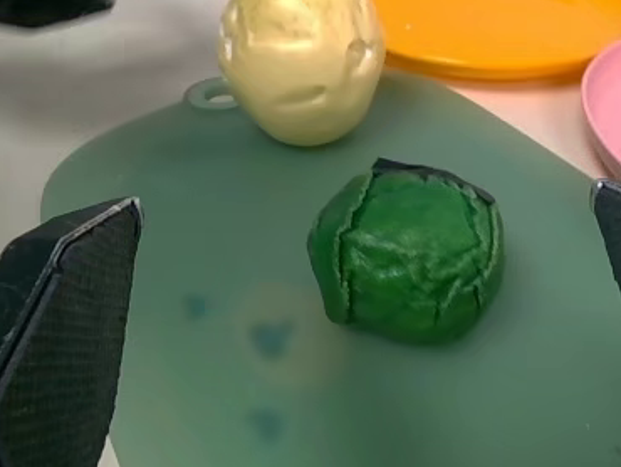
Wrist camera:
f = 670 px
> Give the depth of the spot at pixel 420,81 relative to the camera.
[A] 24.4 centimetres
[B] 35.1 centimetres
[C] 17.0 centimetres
B
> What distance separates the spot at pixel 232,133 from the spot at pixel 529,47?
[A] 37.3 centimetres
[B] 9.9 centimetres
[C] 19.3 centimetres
C
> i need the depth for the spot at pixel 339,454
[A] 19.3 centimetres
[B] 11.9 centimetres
A
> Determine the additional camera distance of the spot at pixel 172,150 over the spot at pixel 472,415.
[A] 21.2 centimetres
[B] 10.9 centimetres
B
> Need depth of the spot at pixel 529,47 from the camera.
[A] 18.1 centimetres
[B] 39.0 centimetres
B
